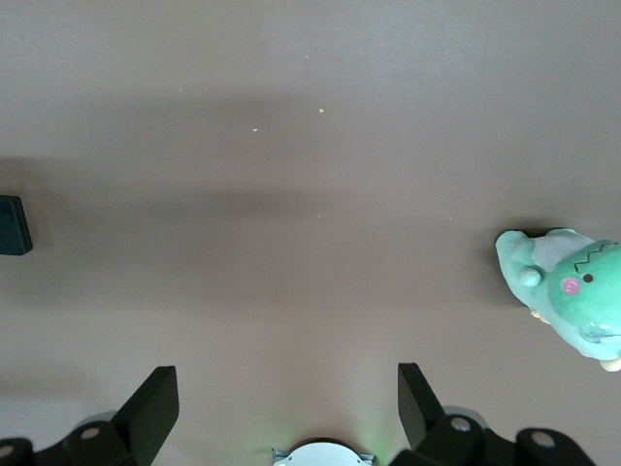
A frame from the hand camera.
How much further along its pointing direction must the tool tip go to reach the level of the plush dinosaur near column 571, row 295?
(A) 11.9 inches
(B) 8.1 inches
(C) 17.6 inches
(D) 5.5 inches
B
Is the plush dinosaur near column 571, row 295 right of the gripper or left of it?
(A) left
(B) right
B
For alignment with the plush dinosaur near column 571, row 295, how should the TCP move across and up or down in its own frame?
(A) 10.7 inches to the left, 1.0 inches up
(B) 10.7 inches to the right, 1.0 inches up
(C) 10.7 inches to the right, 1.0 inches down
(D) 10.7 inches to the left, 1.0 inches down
C
